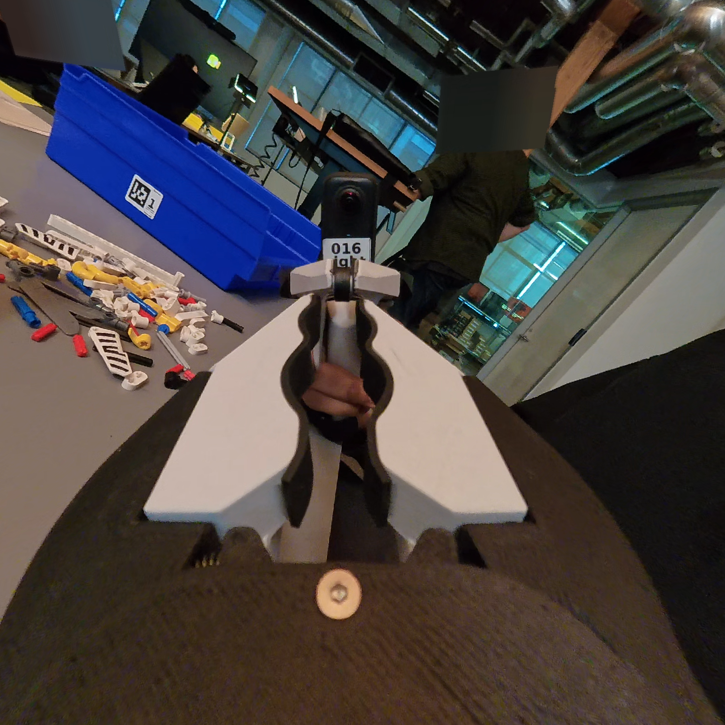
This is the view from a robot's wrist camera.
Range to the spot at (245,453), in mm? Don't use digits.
seventy-four millimetres

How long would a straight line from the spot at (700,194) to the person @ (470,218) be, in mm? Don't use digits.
two thousand two hundred ninety-one millimetres

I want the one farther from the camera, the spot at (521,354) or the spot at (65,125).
the spot at (521,354)

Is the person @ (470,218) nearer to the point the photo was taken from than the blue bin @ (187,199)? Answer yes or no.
no

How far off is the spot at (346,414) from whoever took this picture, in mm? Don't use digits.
two hundred sixty-four millimetres

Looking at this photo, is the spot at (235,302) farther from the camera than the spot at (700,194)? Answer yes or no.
no

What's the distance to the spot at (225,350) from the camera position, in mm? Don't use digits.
two hundred ninety-five millimetres

